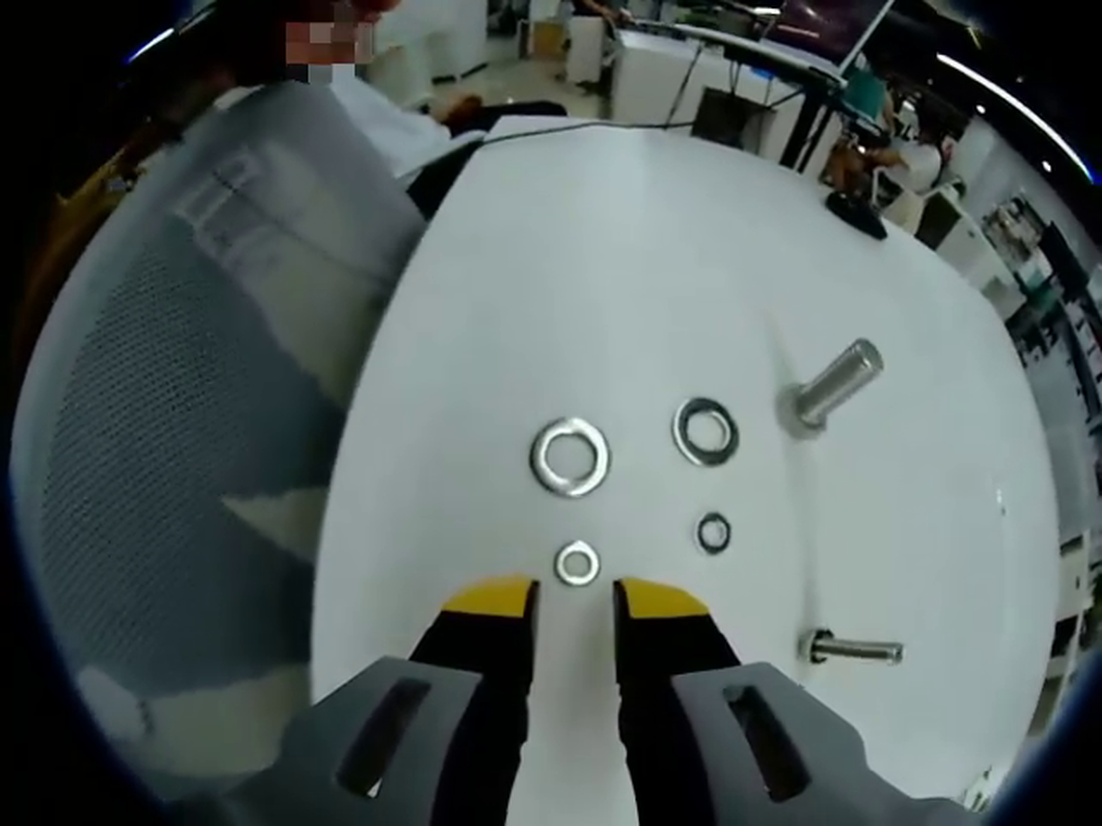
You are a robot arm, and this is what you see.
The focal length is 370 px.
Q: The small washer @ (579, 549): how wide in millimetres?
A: 18 mm
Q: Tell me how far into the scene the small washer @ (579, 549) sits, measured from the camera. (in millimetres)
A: 143 mm
